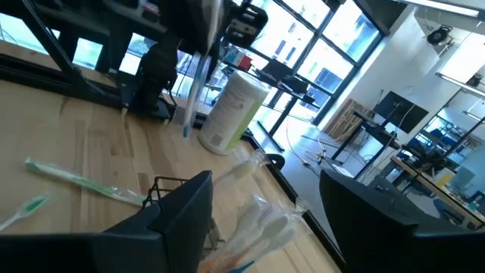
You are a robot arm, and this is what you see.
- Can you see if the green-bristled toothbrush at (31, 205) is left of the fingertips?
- yes
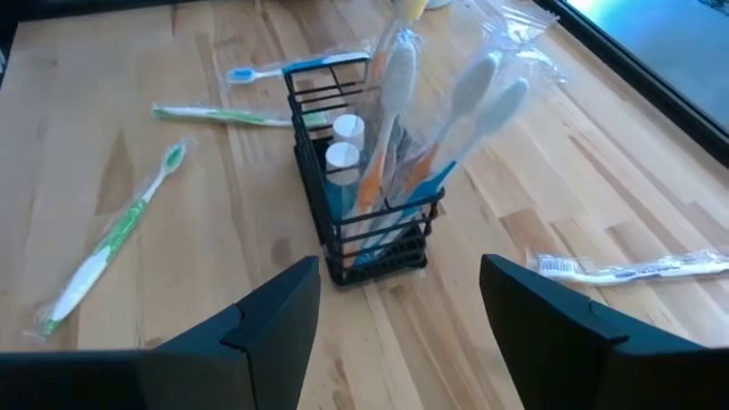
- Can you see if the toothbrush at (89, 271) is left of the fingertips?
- yes
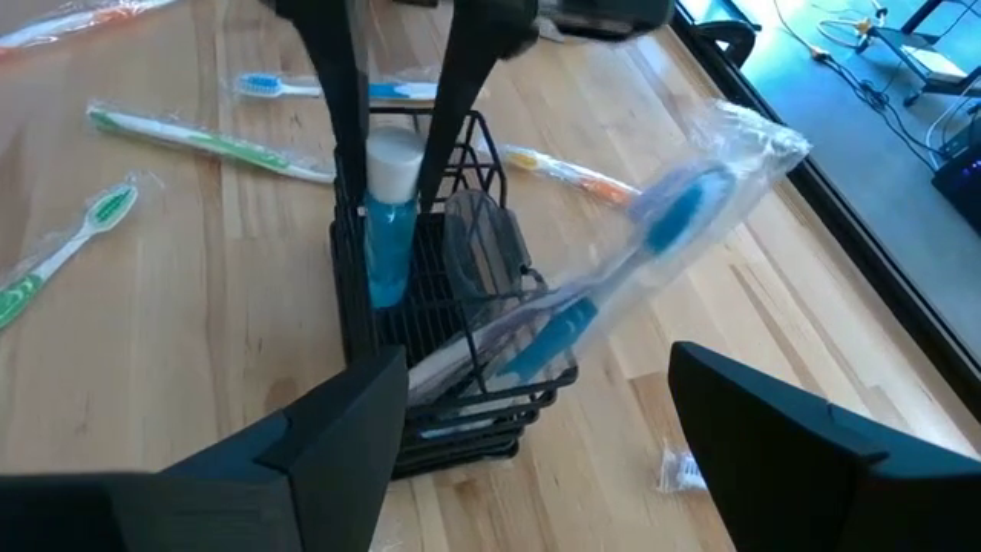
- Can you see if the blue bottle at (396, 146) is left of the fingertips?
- yes
